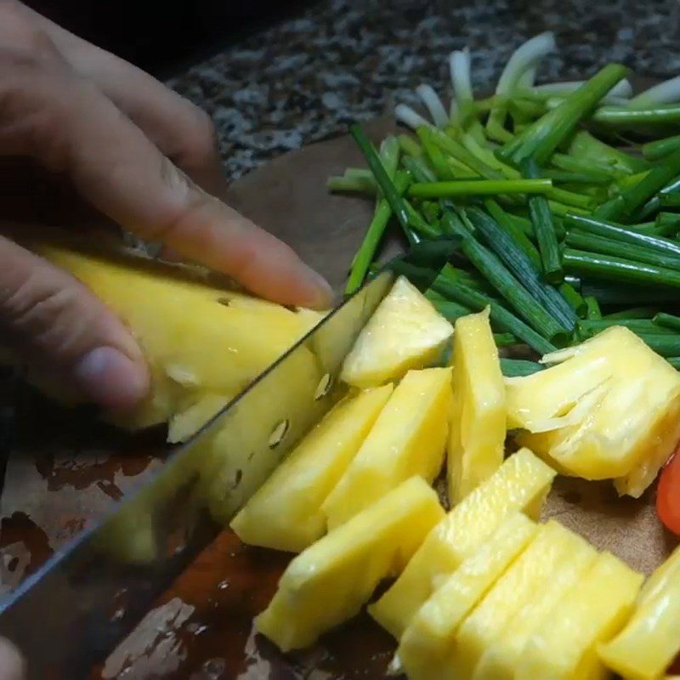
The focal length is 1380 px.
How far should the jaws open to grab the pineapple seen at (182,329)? 0.048 m wide.
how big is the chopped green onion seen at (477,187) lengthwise It comes to about 0.050 m.
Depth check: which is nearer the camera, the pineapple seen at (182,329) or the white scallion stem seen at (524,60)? Looks like the pineapple.
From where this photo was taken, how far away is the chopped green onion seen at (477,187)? The depth is 0.478 m.
